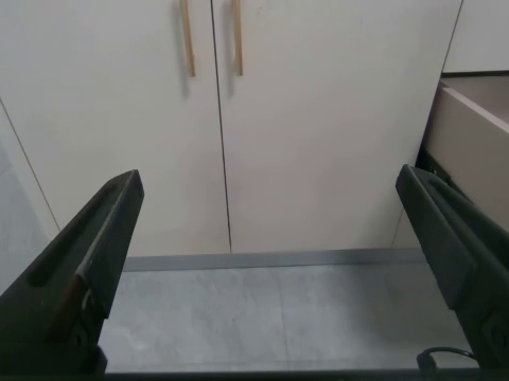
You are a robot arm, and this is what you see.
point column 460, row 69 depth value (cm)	63
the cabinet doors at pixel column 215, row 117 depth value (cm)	67
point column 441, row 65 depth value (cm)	63
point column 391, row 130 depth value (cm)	71
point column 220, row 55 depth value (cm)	60
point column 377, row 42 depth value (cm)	60
